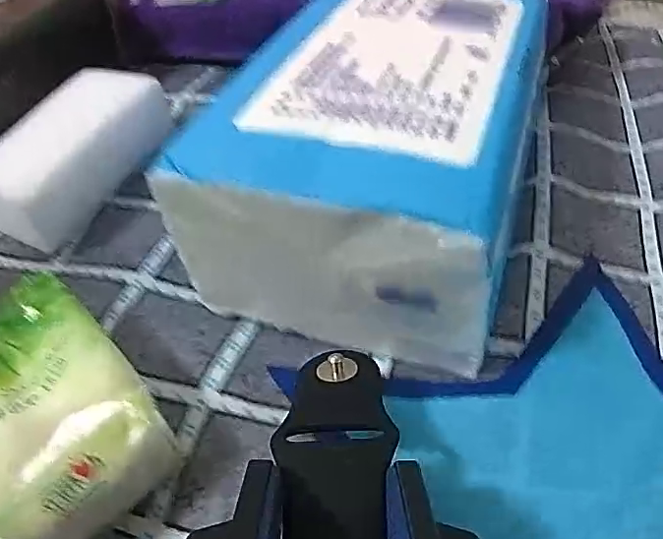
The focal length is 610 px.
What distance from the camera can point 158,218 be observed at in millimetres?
225

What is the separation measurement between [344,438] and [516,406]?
0.061 metres

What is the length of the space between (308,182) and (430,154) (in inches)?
1.19

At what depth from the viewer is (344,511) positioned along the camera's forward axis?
10.5cm

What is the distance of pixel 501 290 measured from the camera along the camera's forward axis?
0.184 metres

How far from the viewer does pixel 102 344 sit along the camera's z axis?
150 millimetres

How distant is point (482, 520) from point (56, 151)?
19.5 cm

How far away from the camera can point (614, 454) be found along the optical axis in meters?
0.138

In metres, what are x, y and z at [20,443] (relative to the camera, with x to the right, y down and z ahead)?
(-0.076, 0.040, 0.128)

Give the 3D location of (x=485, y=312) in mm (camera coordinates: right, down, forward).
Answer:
(37, 10, 144)

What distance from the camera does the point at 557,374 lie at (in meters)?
0.160

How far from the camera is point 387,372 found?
0.168 meters

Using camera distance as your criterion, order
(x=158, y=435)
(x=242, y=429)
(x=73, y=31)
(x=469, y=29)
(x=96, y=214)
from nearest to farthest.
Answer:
(x=158, y=435) → (x=242, y=429) → (x=469, y=29) → (x=96, y=214) → (x=73, y=31)

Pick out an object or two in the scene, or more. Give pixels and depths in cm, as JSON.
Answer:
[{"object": "green-and-white tissue pack", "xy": [46, 434], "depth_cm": 13.0}, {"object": "blue star", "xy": [597, 473], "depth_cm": 13.6}, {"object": "black watch strap", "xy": [336, 532], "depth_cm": 10.2}]

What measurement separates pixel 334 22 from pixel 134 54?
170mm

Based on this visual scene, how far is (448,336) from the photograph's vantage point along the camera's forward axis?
6.12 inches

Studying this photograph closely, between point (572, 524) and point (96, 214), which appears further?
point (96, 214)

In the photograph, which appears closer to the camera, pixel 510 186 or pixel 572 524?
pixel 572 524
